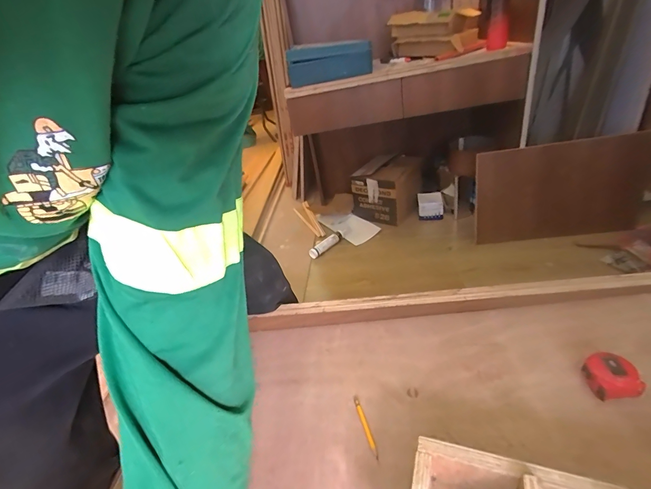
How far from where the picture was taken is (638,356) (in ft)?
1.729

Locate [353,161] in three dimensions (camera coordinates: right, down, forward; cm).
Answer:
(15.9, -46.8, 185.0)

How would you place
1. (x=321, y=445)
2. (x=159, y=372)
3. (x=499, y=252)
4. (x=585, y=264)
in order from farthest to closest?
(x=499, y=252), (x=585, y=264), (x=321, y=445), (x=159, y=372)

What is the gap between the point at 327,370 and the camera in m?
0.627

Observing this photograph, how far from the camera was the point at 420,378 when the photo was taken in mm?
584

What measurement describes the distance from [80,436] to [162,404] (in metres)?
0.298

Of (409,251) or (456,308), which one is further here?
(409,251)

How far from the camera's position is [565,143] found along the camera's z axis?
1.176 m

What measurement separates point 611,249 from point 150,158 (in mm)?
1479

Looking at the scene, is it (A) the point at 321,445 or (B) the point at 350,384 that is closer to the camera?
(A) the point at 321,445

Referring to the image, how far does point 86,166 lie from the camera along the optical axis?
189mm

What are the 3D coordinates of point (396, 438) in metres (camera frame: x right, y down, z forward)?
(0.110, 0.296, 0.503)

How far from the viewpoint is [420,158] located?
5.904 feet

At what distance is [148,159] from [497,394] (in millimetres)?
580

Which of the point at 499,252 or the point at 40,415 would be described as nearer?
the point at 40,415

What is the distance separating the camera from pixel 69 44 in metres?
0.155

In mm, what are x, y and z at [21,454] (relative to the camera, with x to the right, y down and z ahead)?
(-339, 234, 366)

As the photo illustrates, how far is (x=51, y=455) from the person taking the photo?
0.389 meters

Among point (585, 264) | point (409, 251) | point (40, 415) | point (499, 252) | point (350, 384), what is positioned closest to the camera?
point (40, 415)

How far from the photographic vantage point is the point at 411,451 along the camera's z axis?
19.03 inches

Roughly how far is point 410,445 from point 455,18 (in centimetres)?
145.1

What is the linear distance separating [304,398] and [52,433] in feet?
1.165

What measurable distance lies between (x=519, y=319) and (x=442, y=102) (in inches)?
36.97
